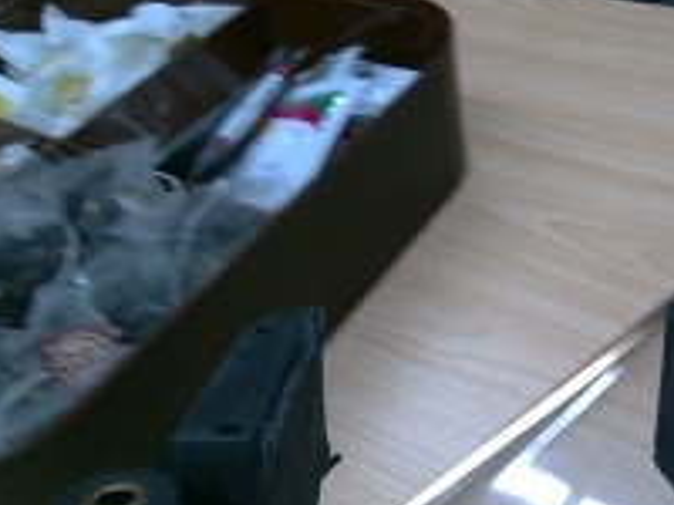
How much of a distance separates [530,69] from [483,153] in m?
0.073

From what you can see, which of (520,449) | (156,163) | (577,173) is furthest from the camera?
(577,173)

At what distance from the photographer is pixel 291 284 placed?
0.790 ft

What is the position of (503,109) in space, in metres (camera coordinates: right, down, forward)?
(0.081, -0.069, 0.352)

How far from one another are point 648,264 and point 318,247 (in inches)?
4.83

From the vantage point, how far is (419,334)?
26.2cm

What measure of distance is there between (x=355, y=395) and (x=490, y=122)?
162 mm

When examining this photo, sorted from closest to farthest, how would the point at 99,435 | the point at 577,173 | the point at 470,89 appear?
the point at 99,435
the point at 577,173
the point at 470,89

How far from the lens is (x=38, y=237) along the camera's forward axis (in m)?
0.261

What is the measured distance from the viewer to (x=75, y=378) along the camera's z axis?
20.6cm

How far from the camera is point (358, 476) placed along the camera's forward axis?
0.226 meters

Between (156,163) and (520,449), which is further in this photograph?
(156,163)

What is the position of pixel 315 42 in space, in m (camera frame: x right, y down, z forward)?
(-0.009, -0.100, 0.360)

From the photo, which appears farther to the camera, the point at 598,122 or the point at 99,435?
the point at 598,122

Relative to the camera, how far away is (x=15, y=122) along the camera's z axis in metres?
0.327

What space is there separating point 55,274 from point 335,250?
89mm

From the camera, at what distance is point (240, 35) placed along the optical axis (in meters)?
0.367

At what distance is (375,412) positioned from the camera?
0.794 feet

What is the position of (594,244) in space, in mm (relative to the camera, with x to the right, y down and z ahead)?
(100, -3, 275)

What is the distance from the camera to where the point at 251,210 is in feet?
0.810

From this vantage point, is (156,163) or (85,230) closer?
(85,230)

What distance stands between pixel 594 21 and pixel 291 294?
25.9cm

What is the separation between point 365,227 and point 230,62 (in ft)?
0.470
